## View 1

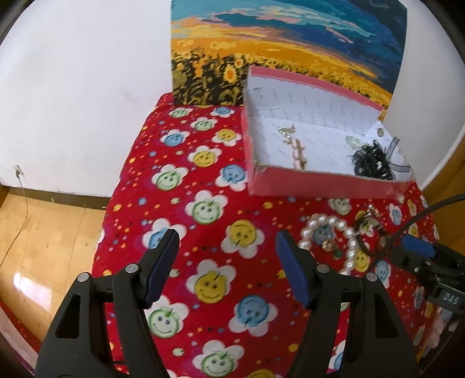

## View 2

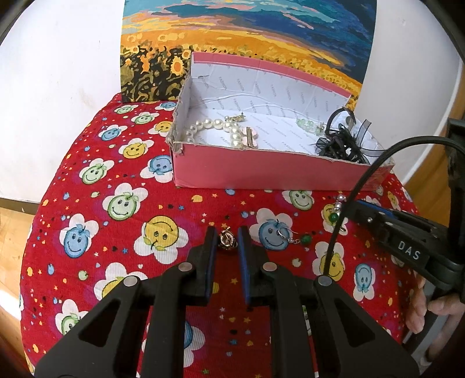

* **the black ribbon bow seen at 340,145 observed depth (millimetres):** 175
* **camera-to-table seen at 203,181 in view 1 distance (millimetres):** 200
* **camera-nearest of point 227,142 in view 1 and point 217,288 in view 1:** point 217,288 in view 1
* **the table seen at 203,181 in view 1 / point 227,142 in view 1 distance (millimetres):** 75
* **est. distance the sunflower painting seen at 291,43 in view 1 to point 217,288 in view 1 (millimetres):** 357
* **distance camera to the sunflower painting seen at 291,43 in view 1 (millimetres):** 219
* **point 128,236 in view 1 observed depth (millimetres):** 153
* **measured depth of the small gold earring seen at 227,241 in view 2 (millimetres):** 125
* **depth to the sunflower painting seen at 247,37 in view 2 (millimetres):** 217
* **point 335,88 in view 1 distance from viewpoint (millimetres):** 224
